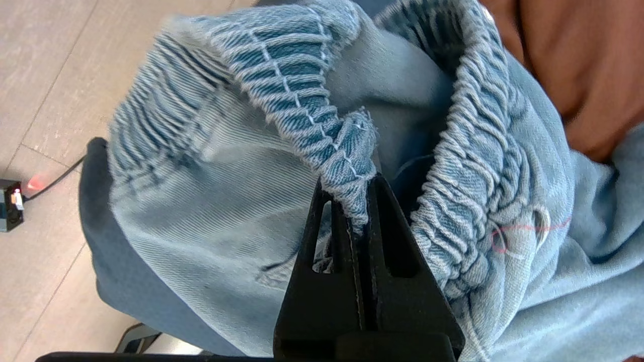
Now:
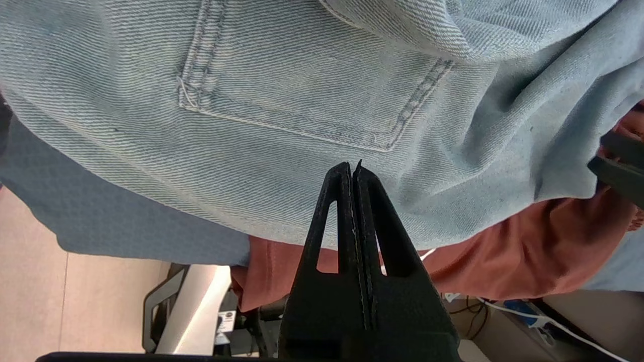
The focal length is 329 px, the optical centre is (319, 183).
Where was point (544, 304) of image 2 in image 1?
out of view
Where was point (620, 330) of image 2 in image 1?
out of view
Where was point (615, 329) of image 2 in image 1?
out of view
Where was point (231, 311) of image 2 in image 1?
out of view
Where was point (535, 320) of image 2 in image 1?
out of view
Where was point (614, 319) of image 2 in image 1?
out of view
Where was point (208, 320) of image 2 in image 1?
out of view
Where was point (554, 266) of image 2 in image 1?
out of view
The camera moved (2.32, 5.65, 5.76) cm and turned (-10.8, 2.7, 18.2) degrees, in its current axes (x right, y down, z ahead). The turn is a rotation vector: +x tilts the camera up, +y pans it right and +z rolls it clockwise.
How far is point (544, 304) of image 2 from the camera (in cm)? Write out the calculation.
Match in image 1: out of view, so can't triangulate
Depth ≈ 129.2 cm
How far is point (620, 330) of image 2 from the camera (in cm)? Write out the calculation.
Match in image 1: out of view, so can't triangulate
Depth ≈ 104.9 cm
